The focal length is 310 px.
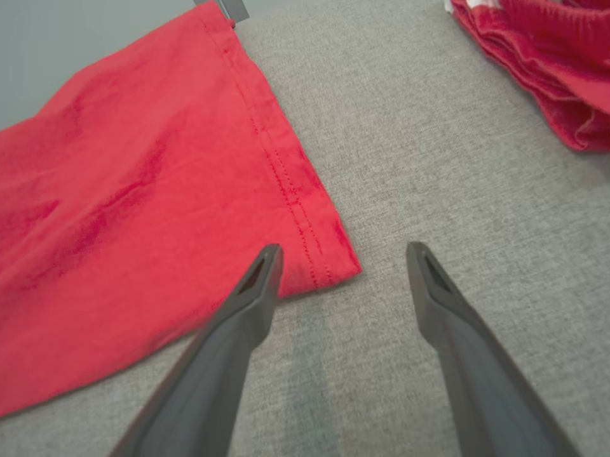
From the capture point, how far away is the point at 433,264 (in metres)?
0.089

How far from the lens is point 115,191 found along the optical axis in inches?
6.58

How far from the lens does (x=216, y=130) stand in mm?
174

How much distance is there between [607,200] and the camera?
0.103 metres

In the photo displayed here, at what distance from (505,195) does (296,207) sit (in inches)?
3.32

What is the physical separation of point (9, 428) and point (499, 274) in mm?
207

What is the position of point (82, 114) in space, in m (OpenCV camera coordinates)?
(-0.153, -0.079, 0.225)

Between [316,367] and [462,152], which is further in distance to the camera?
[462,152]

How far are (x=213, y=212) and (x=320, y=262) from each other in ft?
0.192

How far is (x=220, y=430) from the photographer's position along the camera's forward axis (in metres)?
0.064

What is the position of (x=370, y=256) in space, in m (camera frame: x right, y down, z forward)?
(0.026, 0.011, 0.121)

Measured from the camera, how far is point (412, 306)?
0.107 meters

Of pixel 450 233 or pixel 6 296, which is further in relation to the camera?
pixel 6 296

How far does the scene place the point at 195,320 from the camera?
12.6 cm

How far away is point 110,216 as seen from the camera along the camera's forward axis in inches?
6.38

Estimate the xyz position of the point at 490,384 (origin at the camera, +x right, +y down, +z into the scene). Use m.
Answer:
(0.036, 0.031, 0.058)

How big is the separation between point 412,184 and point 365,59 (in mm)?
102

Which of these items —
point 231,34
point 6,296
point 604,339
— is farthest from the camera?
point 231,34

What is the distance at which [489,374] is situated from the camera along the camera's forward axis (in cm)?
6.0

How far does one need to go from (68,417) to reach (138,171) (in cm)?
11.4

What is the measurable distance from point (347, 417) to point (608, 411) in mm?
76

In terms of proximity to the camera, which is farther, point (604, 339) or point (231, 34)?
point (231, 34)

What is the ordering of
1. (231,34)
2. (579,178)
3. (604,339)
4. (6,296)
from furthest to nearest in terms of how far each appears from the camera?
(231,34) > (6,296) > (579,178) > (604,339)
